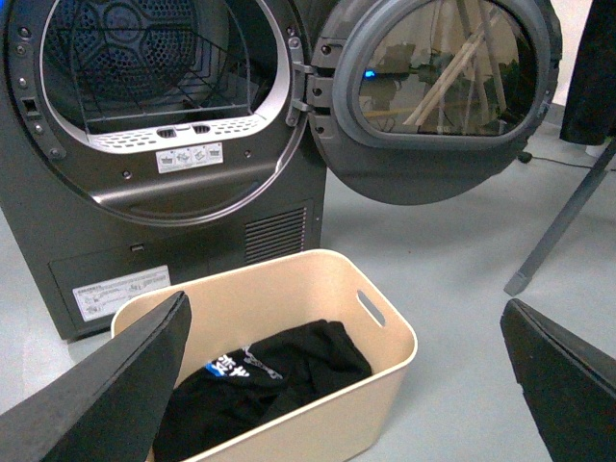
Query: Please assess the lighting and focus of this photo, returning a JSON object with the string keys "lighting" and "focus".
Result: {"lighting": "bright and fairly even", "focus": "mostly sharp"}
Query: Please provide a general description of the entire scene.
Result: A dark grey front-loading laundry machine stands with its round door swung open, revealing a metal drum. In front of it, a beige basket containing black fabric rests on a pale grey floor. Two dark gripper fingers extend into view from the lower left and lower right edges.
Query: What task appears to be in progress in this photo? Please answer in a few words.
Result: Handling laundry
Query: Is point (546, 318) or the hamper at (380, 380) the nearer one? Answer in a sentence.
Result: In the comparison between point (546, 318) and the hamper at (380, 380), the closer to the camera is point (546, 318).
